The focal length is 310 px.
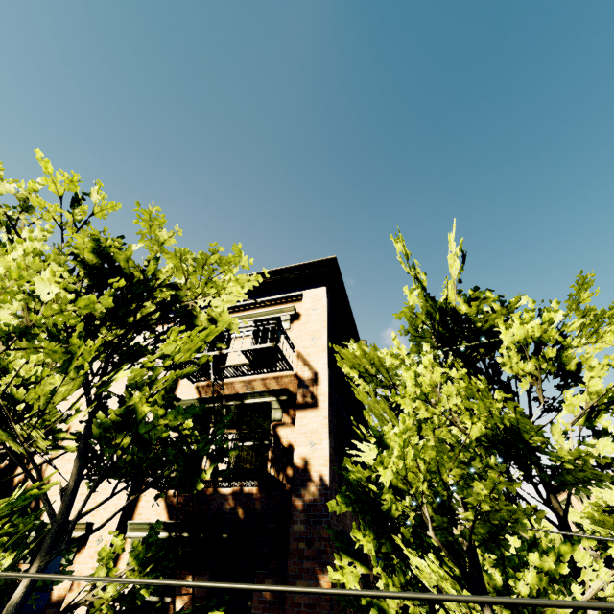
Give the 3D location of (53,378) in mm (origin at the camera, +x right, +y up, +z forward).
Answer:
(-3955, -1114, 4785)

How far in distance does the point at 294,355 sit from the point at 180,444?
485 cm

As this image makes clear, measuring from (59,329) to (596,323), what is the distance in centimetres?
1000

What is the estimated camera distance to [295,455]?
23.4ft

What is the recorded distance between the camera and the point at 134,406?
12.4 ft

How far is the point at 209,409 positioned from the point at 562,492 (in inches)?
1846

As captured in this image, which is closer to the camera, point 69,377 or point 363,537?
point 363,537

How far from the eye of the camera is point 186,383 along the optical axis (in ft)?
32.2

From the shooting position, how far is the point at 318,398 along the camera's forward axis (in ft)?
25.8

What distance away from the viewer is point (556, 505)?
5125 millimetres

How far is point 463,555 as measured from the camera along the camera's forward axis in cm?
593

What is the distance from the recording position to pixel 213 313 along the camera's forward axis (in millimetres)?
5699

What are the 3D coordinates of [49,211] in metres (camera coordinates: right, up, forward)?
(-4.54, 1.68, 5.41)

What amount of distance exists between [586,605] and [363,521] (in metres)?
3.26

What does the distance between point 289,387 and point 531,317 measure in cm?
591

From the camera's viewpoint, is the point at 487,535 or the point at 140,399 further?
the point at 487,535

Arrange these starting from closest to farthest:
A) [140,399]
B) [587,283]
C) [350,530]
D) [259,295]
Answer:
[140,399], [587,283], [350,530], [259,295]

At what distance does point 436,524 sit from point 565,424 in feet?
9.68

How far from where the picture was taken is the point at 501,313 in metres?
5.59

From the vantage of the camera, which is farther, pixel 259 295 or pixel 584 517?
pixel 584 517

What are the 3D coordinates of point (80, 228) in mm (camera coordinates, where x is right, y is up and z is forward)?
(-4333, 1493, 5863)

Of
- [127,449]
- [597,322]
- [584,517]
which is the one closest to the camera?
[127,449]

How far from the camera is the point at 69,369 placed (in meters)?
4.11
